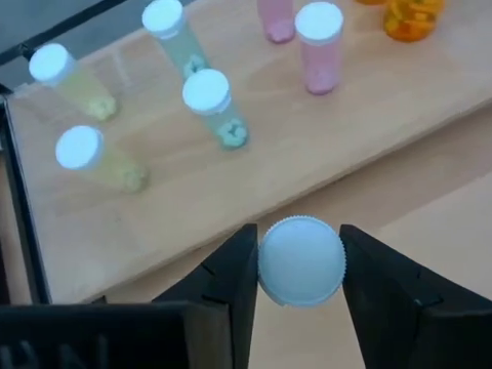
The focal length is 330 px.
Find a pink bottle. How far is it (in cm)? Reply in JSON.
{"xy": [320, 18], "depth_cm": 18.8}
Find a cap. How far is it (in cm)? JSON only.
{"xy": [301, 256], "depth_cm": 9.7}
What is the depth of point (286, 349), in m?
0.239
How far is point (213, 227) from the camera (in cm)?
22.7
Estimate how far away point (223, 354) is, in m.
0.062
